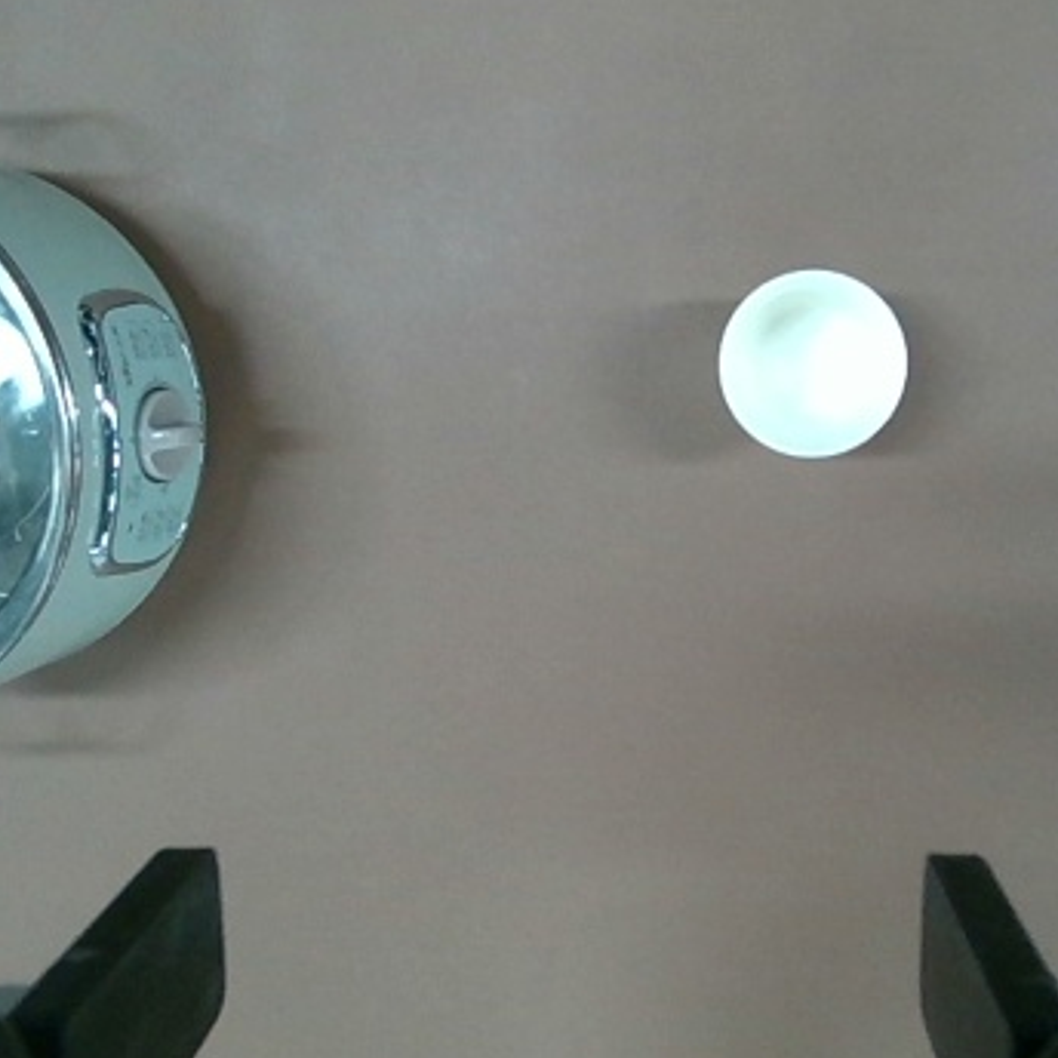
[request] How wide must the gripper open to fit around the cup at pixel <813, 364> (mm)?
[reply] 80 mm
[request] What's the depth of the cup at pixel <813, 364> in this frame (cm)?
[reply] 52.4 cm
